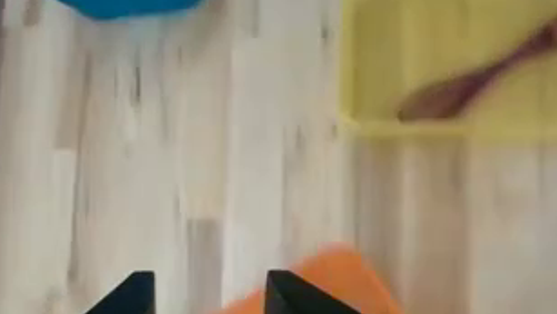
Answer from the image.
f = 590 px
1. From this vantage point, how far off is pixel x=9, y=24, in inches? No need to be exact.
Somewhere near 20 inches.
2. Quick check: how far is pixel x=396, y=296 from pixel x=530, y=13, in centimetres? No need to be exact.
It comes to 23 centimetres.
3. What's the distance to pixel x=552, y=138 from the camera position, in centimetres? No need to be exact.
Roughly 45 centimetres.
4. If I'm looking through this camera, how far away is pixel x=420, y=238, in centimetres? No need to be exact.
It's about 45 centimetres away.
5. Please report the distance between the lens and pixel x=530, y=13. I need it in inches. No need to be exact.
19 inches or so.
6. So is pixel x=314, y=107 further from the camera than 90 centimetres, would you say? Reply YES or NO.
NO.
